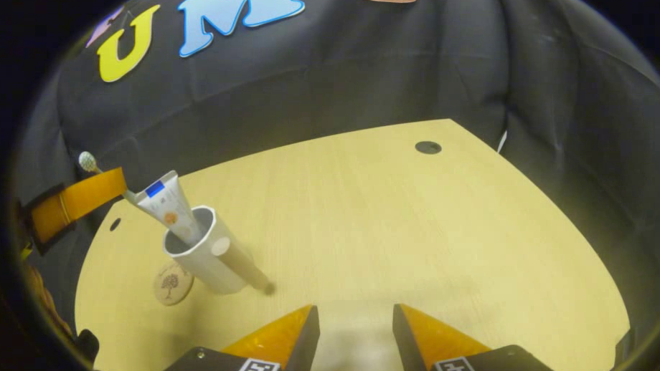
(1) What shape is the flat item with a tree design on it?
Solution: round
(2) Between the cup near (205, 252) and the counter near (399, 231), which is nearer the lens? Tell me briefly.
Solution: The nearer one is the cup.
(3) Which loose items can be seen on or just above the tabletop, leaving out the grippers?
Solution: cup, toothpaste tube, toothbrush, coaster
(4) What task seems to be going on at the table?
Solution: putting toothbrushing items in a cup
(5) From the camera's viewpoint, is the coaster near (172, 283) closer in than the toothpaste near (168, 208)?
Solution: no
